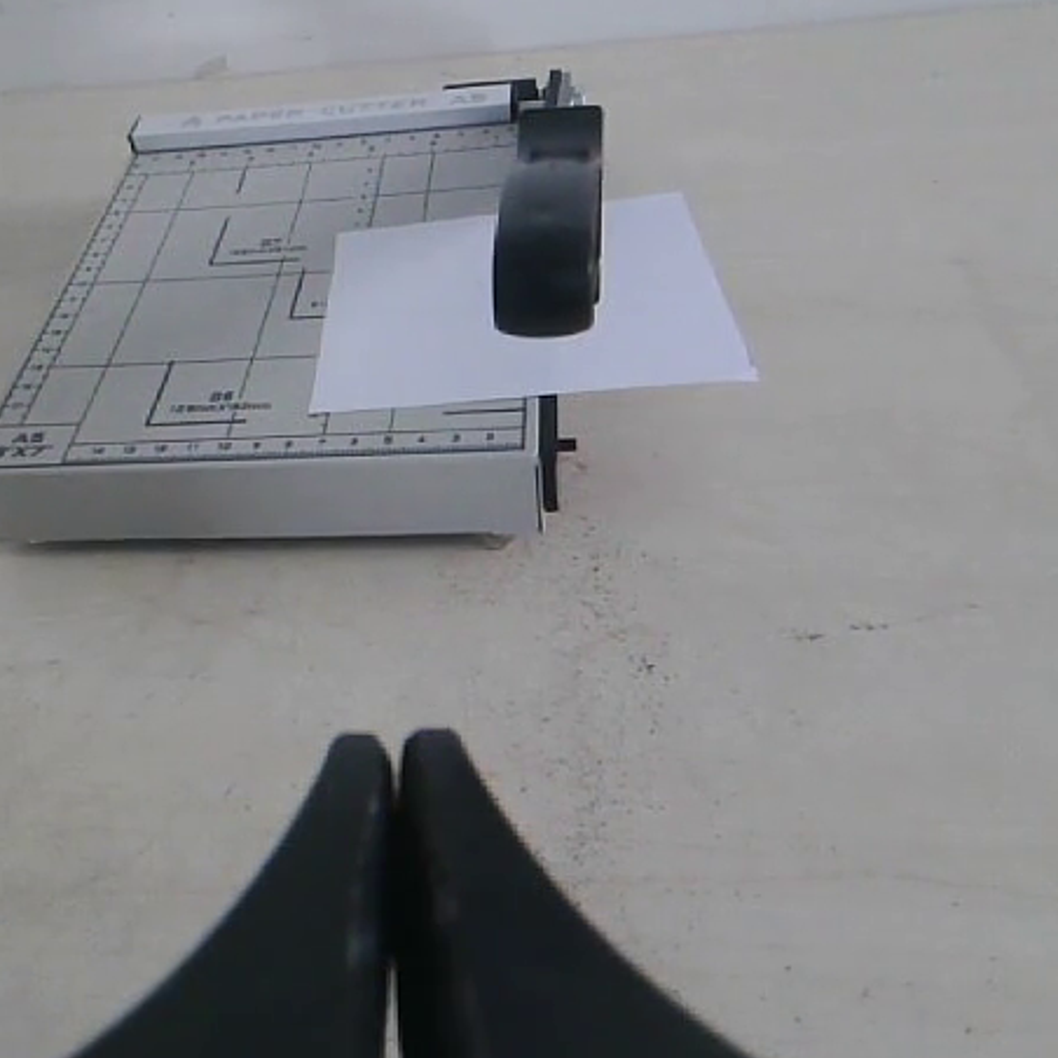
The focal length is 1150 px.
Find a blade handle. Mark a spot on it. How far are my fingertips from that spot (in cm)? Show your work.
Where the fingertips would meet: at (396, 810), depth ≈ 12.0 cm
Blade handle: at (548, 216), depth ≈ 20.0 cm
Ahead = object depth − fingertip depth = 20.0 − 12.0 = 8.0 cm
Right of the fingertips ≈ 2.6 cm
Down from the fingertips ≈ -8.2 cm
Straight-line distance = √(ahead² + right² + down²) = √(8.0² + 2.6² + (-8.2)²) = 11.7 cm
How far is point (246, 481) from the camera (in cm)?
34.3
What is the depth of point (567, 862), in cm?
27.6
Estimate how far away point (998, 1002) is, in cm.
24.1
